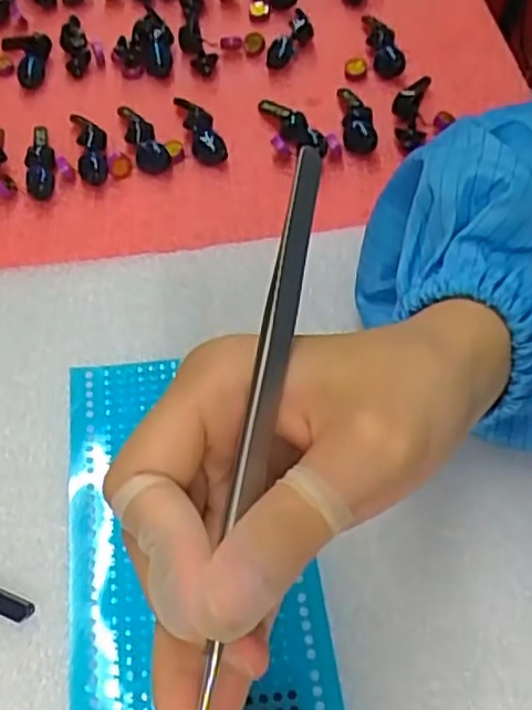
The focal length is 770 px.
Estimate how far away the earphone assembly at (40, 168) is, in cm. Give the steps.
Opposite edges: (38, 126), (43, 201)
Physical size ≈ 3.7 cm
Size in pixels = sqrt((43 - 38)^2 + (201 - 126)^2) = 75 px
Distance from the camera = focal length * physical size / size in pixels = 770 * 3.7 / 75 = 38.0 cm
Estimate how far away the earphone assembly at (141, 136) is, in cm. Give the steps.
Opposite edges: (120, 106), (162, 173)
Physical size ≈ 4.0 cm
Size in pixels = sqrt((162 - 120)^2 + (173 - 106)^2) = 79 px
Distance from the camera = focal length * physical size / size in pixels = 770 * 4.0 / 79 = 39.0 cm
